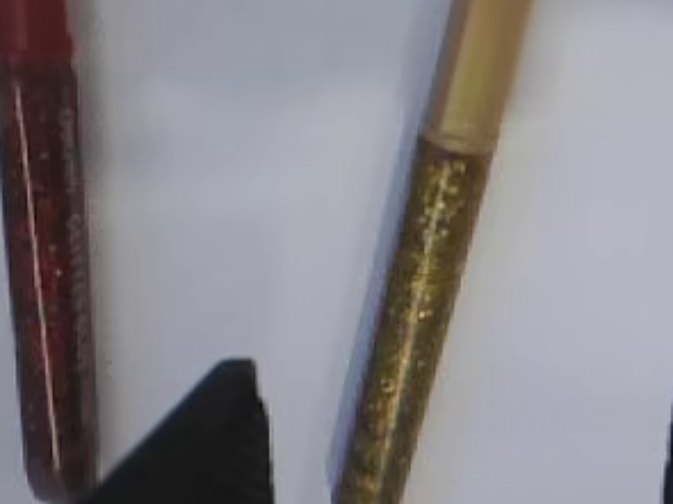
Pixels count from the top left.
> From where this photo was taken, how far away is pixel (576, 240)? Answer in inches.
Maybe 8.1 in.
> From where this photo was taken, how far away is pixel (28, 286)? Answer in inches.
Maybe 8.5 in.
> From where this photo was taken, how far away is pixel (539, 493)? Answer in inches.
Maybe 9.2 in.
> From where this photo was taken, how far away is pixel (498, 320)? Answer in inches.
Maybe 8.5 in.
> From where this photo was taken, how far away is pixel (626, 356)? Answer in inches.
Maybe 8.5 in.
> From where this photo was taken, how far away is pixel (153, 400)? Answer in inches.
Maybe 9.5 in.
